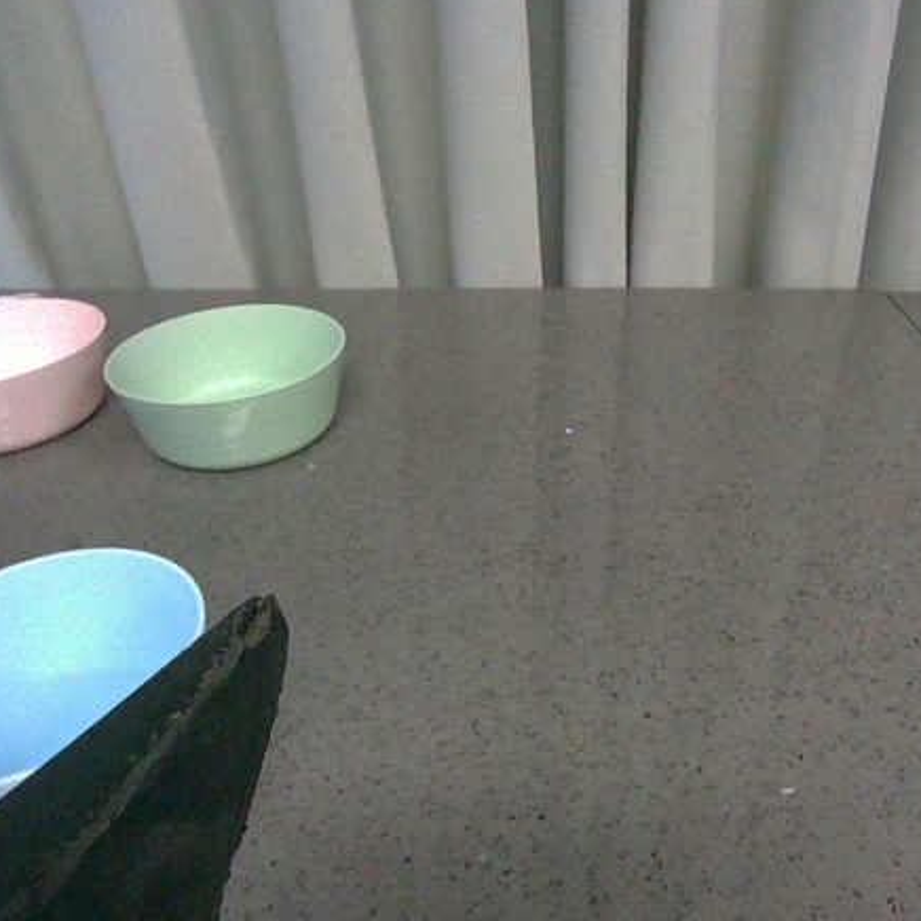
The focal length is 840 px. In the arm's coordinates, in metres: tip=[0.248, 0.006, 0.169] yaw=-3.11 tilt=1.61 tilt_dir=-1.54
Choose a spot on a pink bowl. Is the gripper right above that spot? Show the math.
Pink bowl: pixel (5, 398)
Going straight down, the gripper lands: below the image
Error right in the image: about -0.270 m
Error up in the image: about 0.288 m
Image right, in the arm's axes = (cos(yaw), sin(yaw)) = (cos(-3.11), sin(-3.11)) = (-1.000, -0.032)
Image up, in the arm's axes = (-sin(yaw), cos(yaw)) = (0.032, -1.000)
Move = error right * image right + error up * image up = -0.270 * (-1.000, -0.032) + 0.288 * (0.032, -1.000) = (0.279, -0.279) m
Goal = tip + move = (0.248, 0.006) + (0.279, -0.279) = (0.527, -0.273) m
Distance to move = sqrt(0.279^2 + (-0.279)^2) = 0.395 m
Lined up (within 0.02 m)? 0.395 >= 0.02, so no
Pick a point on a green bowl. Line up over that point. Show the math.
Green bowl: pixel (205, 415)
Going straight down, the gripper lands: below the image
Error right in the image: about -0.162 m
Error up in the image: about 0.263 m
Image right, in the arm's axes = (cos(yaw), sin(yaw)) = (cos(-3.11), sin(-3.11)) = (-1.000, -0.032)
Image up, in the arm's axes = (-sin(yaw), cos(yaw)) = (0.032, -1.000)
Move = error right * image right + error up * image up = -0.162 * (-1.000, -0.032) + 0.263 * (0.032, -1.000) = (0.170, -0.258) m
Goal = tip + move = (0.248, 0.006) + (0.170, -0.258) = (0.418, -0.252) m
Distance to move = sqrt(0.170^2 + (-0.258)^2) = 0.309 m
Lined up to begin with (within 0.02 m)? 0.309 >= 0.02, so no
